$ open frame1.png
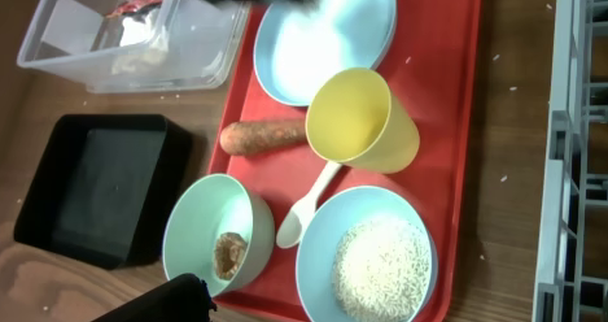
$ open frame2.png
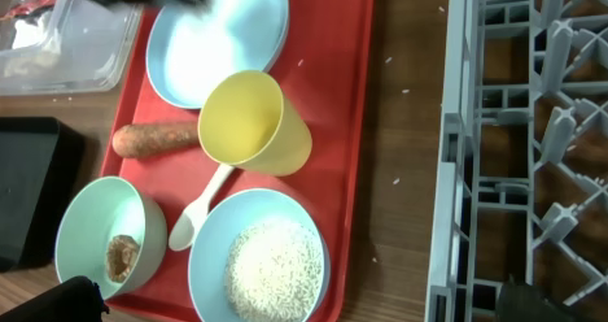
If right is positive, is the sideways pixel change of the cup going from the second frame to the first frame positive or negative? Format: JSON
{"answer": "positive"}
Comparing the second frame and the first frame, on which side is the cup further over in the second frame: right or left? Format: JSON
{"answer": "left"}
